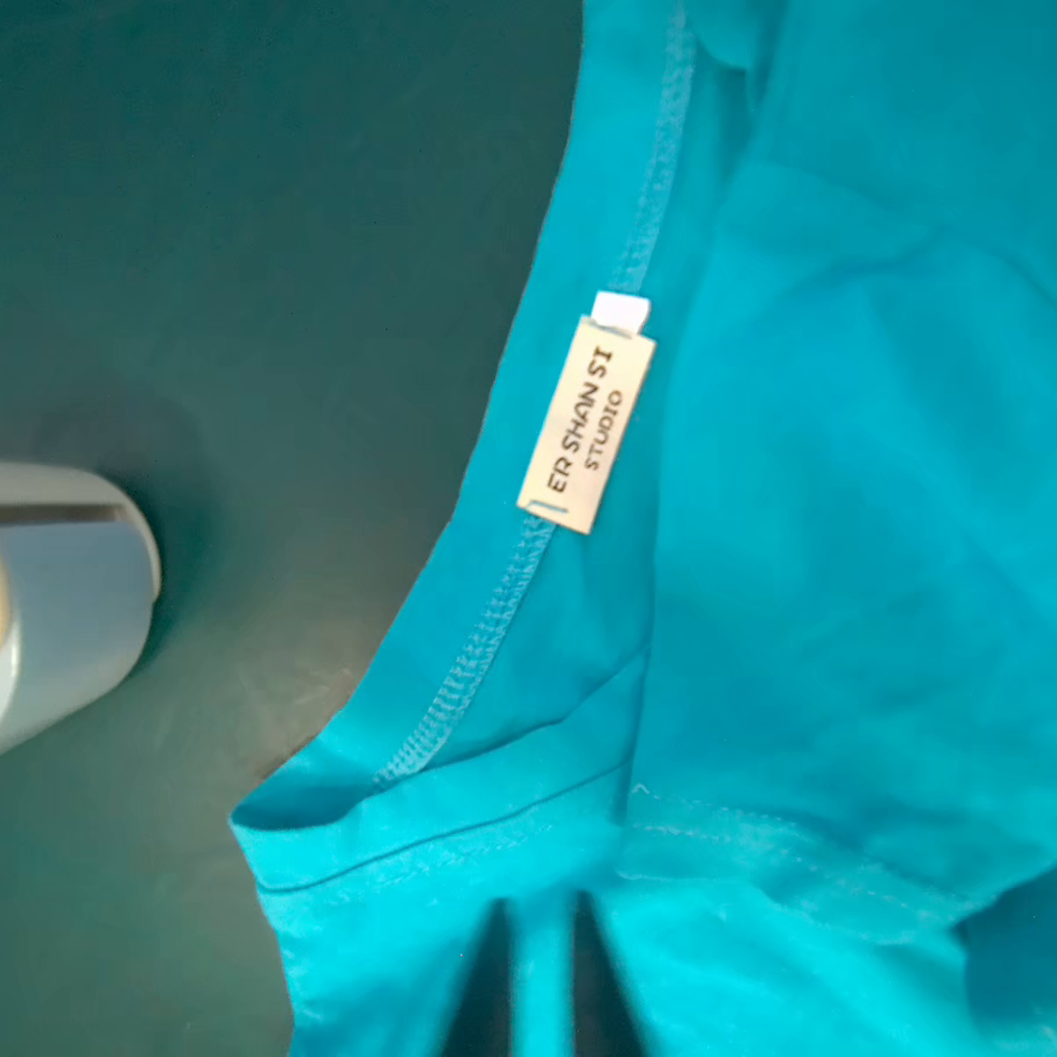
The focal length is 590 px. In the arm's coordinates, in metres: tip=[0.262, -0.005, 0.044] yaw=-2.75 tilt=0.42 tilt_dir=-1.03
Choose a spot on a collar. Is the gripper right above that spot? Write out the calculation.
Collar: at (480, 639)
Where the gripper would land: (546, 805)
Offset right in the picture ≈ -0.013 m
Offset up in the picture ≈ 0.031 m
Picture right, in the arm's axes = (cos(yaw), sin(yaw)) = (cos(-2.75), sin(-2.75)) = (-0.924, -0.382)
Picture up, in the arm's axes = (-sin(yaw), cos(yaw)) = (0.382, -0.924)
Move = offset right * picture right + offset up * picture up = -0.013 * (-0.924, -0.382) + 0.031 * (0.382, -0.924) = (0.024, -0.024) m
Goal = tip + move = (0.262, -0.005) + (0.024, -0.024) = (0.286, -0.029) m
Length of the move = sqrt(0.024^2 + (-0.024)^2) = 0.034 m
Lined up (within 0.02 m)? 0.034 >= 0.02, so no
